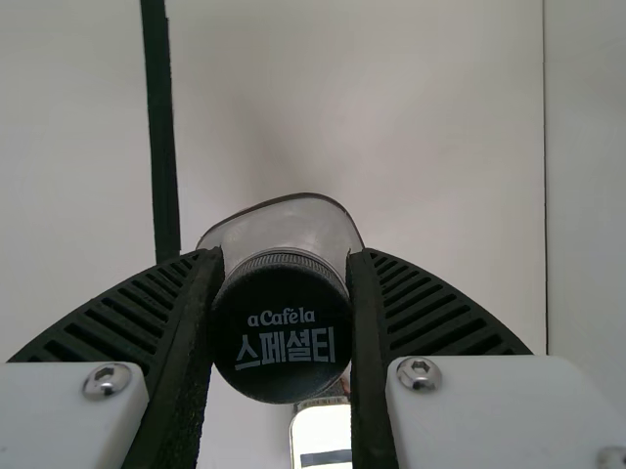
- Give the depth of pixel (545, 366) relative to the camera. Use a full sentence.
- The depth of pixel (545, 366) is 64 millimetres.
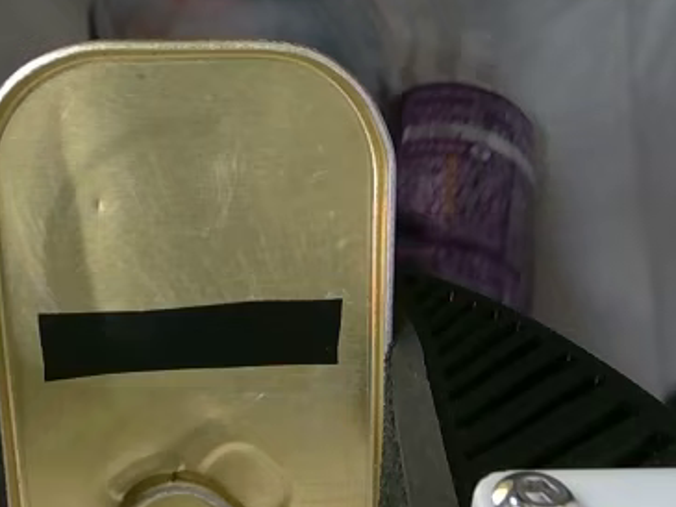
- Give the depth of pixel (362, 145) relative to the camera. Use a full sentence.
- The depth of pixel (362, 145) is 100 millimetres.
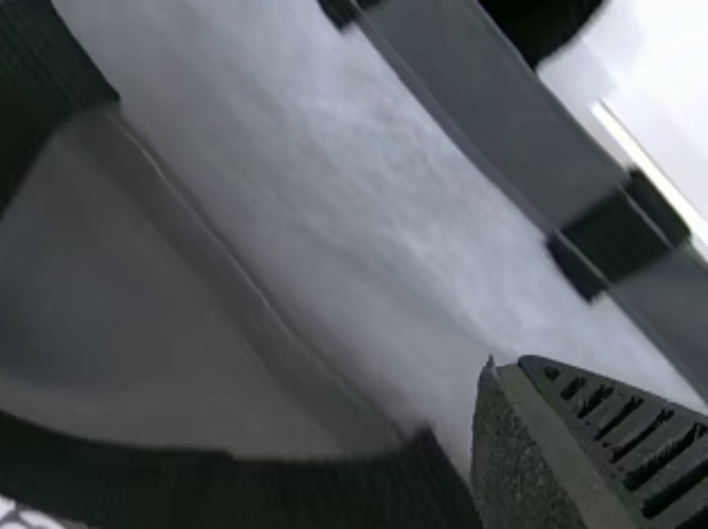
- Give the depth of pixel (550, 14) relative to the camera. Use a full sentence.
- The depth of pixel (550, 14) is 273 millimetres.
